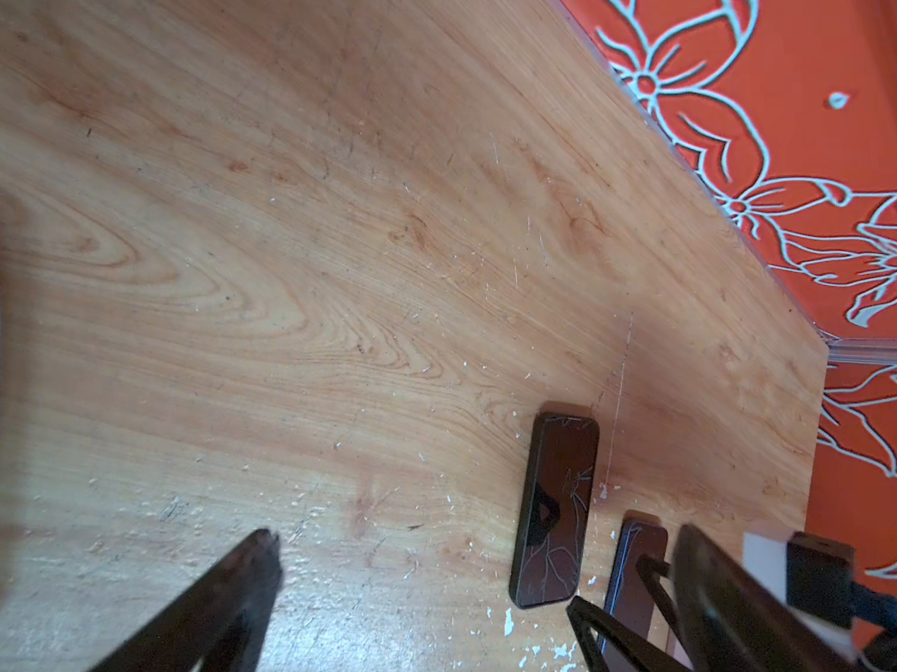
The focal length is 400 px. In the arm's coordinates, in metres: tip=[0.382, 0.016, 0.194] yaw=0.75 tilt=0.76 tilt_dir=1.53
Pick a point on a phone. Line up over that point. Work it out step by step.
Phone: pixel (565, 436)
Going straight down, the gripper lands at: (303, 423)
Error right in the image ≈ 0.215 m
Error up in the image ≈ -0.033 m
Image right, in the arm's axes = (cos(yaw), sin(yaw)) = (cos(0.75), sin(0.75)) = (0.732, 0.682)
Image up, in the arm's axes = (-sin(yaw), cos(yaw)) = (-0.682, 0.732)
Move = error right · image right + error up · image up = 0.215 · (0.732, 0.682) + (-0.033) · (-0.682, 0.732) = (0.180, 0.122) m
Target = tip + move = (0.382, 0.016) + (0.180, 0.122) = (0.562, 0.138) m
Length of the move = √(0.180² + 0.122²) = 0.217 m
Lined up before the move (within 0.02 m)? 0.217 ≥ 0.02, so no
